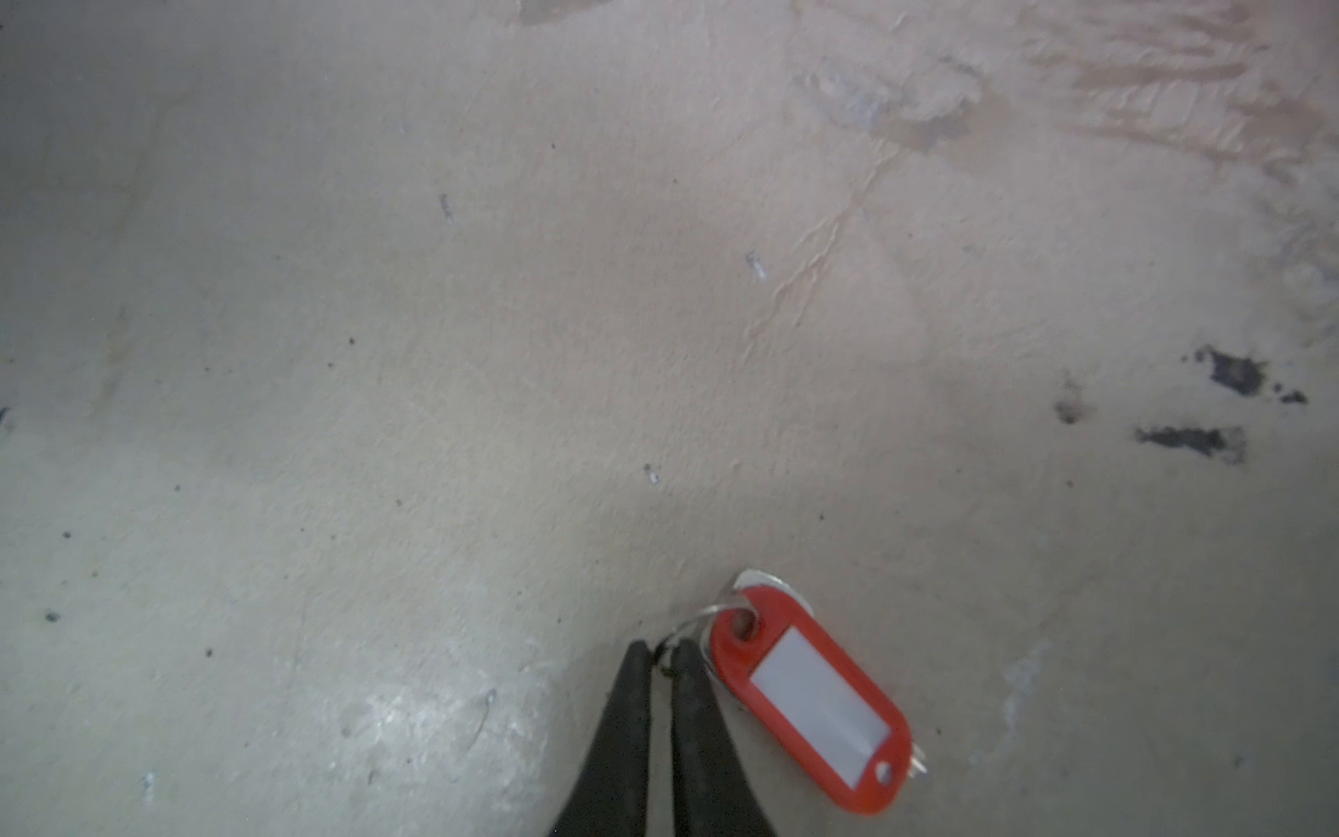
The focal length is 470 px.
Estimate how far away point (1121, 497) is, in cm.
10.6
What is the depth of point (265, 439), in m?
0.11
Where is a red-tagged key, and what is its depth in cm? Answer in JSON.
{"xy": [783, 667], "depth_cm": 9.6}
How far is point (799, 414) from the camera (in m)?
0.11
